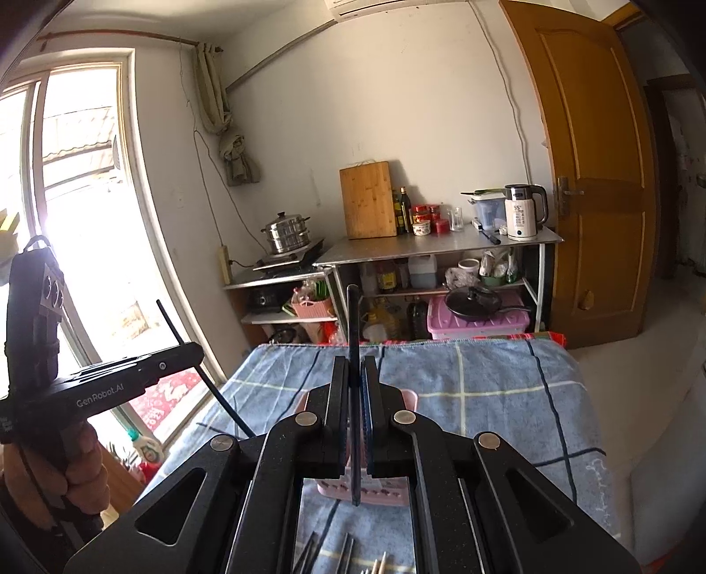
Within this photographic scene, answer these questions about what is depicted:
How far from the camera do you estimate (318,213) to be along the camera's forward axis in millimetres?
1700

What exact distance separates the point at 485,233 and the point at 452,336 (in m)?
0.532

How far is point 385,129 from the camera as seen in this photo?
4.438 feet

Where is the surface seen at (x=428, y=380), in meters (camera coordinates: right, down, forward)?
(0.148, 0.161, 0.489)

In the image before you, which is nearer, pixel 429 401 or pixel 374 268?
pixel 429 401

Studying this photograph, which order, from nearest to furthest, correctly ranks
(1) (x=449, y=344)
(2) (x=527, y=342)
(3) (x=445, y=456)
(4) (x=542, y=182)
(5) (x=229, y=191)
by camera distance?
(3) (x=445, y=456)
(2) (x=527, y=342)
(1) (x=449, y=344)
(4) (x=542, y=182)
(5) (x=229, y=191)

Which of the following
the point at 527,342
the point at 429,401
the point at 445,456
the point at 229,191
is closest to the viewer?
the point at 445,456

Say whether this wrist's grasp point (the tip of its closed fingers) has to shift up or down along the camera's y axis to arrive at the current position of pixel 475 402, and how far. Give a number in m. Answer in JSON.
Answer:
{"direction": "down", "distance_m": 0.145}

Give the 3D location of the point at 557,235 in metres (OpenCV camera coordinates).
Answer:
(0.934, -0.276, 0.946)

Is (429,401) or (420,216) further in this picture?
(420,216)

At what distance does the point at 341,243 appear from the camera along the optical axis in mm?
1583

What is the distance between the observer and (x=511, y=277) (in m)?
1.346

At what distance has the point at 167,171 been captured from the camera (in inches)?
44.37

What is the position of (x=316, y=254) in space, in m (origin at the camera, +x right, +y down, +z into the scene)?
(-0.203, -0.244, 1.560)

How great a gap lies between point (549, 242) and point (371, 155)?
108.0 cm

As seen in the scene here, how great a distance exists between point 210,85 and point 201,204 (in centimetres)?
84.3

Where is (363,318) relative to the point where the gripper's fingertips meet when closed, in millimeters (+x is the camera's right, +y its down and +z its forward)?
(71, 94, 1485)

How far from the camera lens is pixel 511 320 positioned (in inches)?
46.00

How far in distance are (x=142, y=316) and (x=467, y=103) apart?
181.35 inches

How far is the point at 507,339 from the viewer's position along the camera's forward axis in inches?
19.97

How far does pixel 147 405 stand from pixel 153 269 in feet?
3.966

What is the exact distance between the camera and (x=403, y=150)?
1.383 meters

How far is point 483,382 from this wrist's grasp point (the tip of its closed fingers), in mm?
414

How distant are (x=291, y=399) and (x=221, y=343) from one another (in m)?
1.213

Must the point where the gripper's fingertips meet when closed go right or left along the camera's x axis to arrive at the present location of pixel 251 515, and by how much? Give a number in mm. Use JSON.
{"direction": "left", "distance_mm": 23}

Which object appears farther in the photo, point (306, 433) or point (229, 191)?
point (229, 191)

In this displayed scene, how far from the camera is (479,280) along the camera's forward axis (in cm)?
140.5
